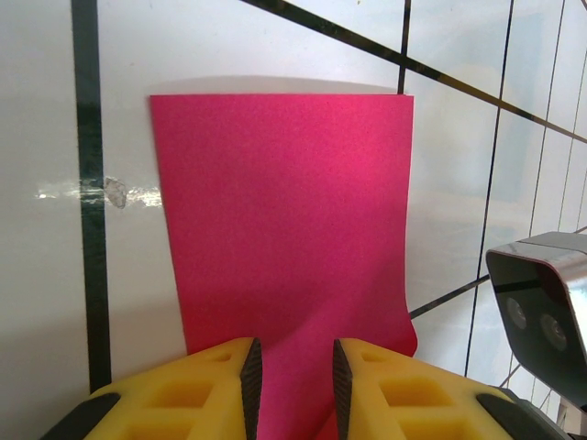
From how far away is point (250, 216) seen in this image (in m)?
0.089

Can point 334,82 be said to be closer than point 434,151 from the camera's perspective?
Yes

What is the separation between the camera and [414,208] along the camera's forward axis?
0.478 ft

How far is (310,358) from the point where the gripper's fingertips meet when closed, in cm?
2.0

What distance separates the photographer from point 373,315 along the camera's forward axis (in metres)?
0.133

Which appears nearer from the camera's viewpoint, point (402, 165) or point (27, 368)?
point (27, 368)

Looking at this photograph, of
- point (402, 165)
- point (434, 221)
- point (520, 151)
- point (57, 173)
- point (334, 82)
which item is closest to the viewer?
point (57, 173)

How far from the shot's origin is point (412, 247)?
14.9cm

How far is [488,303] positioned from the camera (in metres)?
0.229

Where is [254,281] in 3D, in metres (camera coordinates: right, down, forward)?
(-0.010, 0.015, 0.093)

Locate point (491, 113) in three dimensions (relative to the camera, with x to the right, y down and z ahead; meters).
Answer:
(0.103, -0.057, 0.187)

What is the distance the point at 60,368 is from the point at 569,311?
120mm

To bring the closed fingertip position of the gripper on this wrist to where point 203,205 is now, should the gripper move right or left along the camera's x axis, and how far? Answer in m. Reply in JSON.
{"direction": "left", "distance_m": 0.021}

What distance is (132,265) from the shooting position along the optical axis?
72 millimetres

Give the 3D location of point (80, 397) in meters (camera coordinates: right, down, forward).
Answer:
(-0.040, 0.033, 0.068)

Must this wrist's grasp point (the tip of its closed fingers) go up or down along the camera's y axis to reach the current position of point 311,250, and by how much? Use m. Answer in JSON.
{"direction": "up", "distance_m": 0.026}

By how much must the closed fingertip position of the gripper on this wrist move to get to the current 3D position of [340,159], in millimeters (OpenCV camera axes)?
(13, -53, 15)

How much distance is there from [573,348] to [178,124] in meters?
0.119

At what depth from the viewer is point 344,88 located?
107mm

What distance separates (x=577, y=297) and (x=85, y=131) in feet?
0.390

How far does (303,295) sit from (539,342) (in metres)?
0.079

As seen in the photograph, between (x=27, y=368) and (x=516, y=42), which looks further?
(x=516, y=42)

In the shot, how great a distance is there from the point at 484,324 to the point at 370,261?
149mm

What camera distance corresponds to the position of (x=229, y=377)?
0.070 metres

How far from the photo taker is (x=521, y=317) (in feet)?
0.397

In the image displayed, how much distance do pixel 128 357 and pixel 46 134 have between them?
0.045 meters

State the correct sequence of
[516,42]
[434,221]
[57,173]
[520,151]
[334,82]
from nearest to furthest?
[57,173], [334,82], [434,221], [516,42], [520,151]
